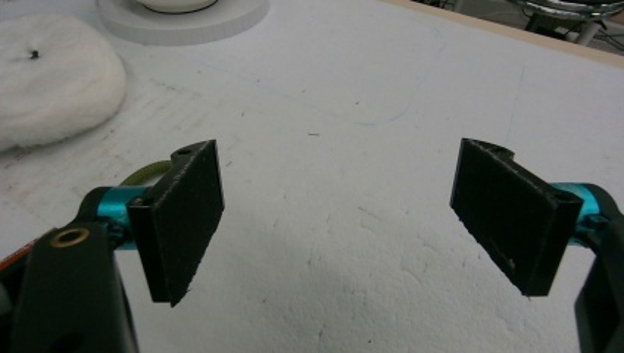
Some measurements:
(1) From where this photo was taken, how far away is the spot at (x=134, y=228)?
Solution: 71 mm
(2) For this image, determine the depth of the spot at (x=554, y=299).
Solution: 149 mm
(3) Is it the case that the spot at (x=190, y=149) lies farther from the camera than the spot at (x=146, y=297)?
Solution: no
(4) Can you estimate how far the spot at (x=376, y=138) is from the spot at (x=134, y=228)?
Solution: 169 mm
(5) depth of the spot at (x=293, y=156)
Solution: 201 mm
(6) is the camera less than 400 mm away from the spot at (x=376, y=138)
Solution: yes
(7) Give an estimate of the distance between the spot at (x=146, y=297) and the spot at (x=293, y=156).
Solution: 109 mm
(8) What's the camera's distance to the spot at (x=275, y=277)?
Solution: 152 mm
